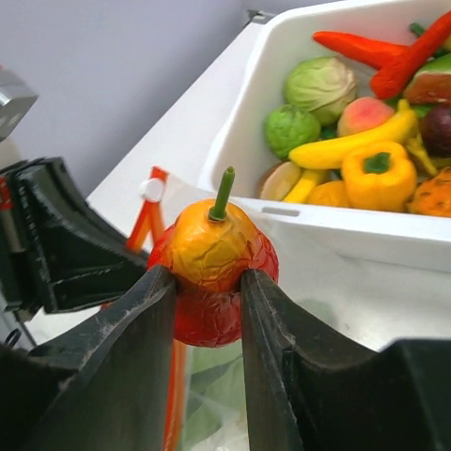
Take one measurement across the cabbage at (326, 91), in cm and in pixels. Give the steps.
Physical size ≈ 8.4 cm
Opposite edges: (295, 67), (344, 105)
Size in the image = √((344 − 295)² + (105 − 67)²) = 62 px
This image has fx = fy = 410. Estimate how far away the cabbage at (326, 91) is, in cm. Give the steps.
Depth = focal length × physical size / size in the image = 410 × 8.4 / 62 = 55.5 cm
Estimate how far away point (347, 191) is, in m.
0.44
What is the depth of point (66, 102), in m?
0.68
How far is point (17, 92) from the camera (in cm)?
24.1
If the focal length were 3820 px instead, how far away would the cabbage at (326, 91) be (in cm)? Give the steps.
Depth = focal length × physical size / size in the image = 3820 × 8.4 / 62 = 517.5 cm
